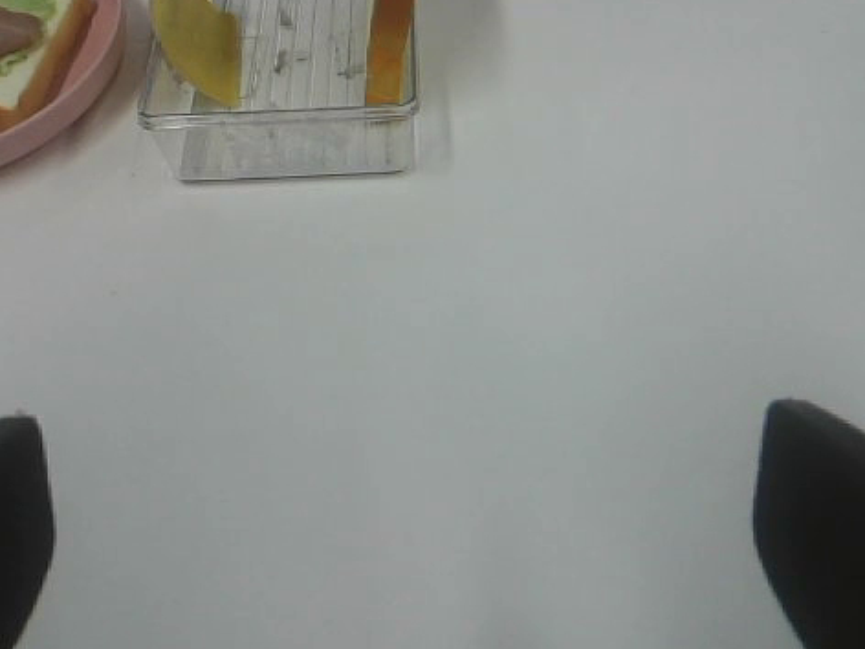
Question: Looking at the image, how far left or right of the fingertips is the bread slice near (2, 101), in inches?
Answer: Left by 7.7 in.

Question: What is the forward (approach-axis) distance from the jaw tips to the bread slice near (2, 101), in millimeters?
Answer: 373 mm.

